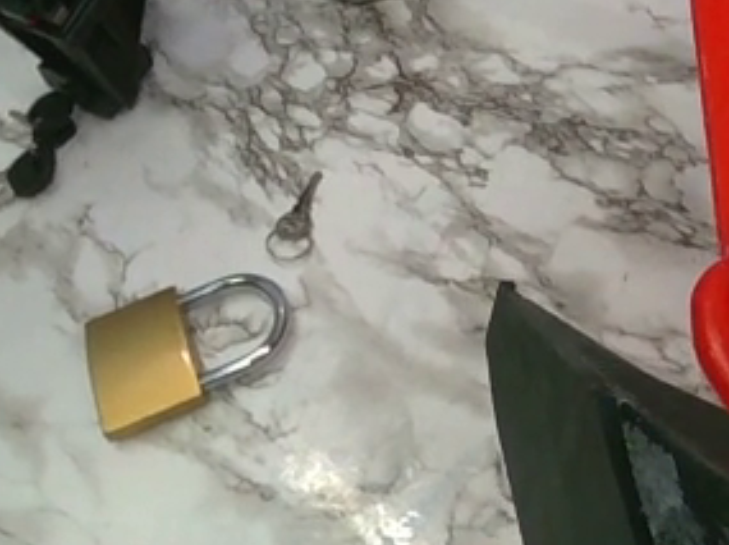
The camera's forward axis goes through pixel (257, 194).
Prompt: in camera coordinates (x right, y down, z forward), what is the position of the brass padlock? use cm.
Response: -5.6, 7.1, 48.2

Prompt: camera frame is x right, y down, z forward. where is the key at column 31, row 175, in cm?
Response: -13.3, -1.1, 59.3

